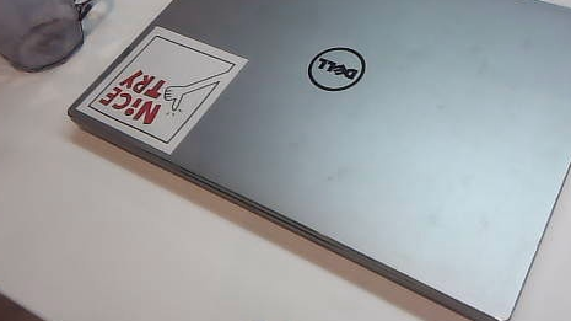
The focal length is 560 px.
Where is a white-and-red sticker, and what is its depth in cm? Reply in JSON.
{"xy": [166, 84], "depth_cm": 40.4}
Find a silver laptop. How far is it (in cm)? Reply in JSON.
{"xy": [396, 113], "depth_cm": 36.2}
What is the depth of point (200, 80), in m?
0.402
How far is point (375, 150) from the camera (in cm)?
34.7
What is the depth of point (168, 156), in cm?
36.7
